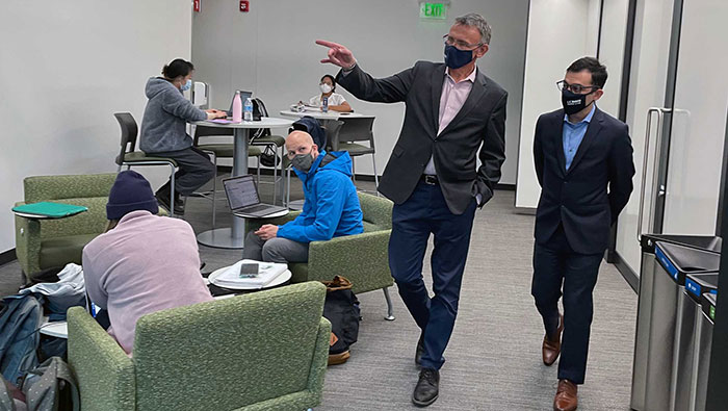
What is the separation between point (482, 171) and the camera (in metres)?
3.41

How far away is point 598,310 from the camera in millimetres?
5012

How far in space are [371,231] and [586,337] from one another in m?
1.55

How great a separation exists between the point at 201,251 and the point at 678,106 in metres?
3.71

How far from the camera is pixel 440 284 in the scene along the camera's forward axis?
11.3ft

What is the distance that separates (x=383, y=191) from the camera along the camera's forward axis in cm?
342

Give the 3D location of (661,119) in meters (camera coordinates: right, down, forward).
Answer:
(1.88, -0.54, 4.79)

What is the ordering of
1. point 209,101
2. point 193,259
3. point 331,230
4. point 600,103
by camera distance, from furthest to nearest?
point 209,101 → point 600,103 → point 331,230 → point 193,259

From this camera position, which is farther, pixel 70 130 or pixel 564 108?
pixel 70 130

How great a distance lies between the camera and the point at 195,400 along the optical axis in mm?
2318

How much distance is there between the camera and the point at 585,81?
10.8 ft

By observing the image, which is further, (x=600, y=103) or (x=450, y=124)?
(x=600, y=103)

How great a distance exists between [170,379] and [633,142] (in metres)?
4.64

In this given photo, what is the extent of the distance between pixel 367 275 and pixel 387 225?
42 cm

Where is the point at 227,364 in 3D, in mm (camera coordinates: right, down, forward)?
(-422, 491, 2344)

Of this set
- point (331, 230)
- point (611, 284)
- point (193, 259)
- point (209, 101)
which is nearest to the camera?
point (193, 259)

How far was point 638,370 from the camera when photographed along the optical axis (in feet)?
10.8

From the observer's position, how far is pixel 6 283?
196 inches

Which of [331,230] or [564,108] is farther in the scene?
[331,230]

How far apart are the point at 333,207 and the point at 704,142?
2038 millimetres

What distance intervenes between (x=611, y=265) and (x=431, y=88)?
3563mm

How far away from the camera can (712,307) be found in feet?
8.21

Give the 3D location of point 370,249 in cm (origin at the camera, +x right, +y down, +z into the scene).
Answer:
(4, 24, 412)
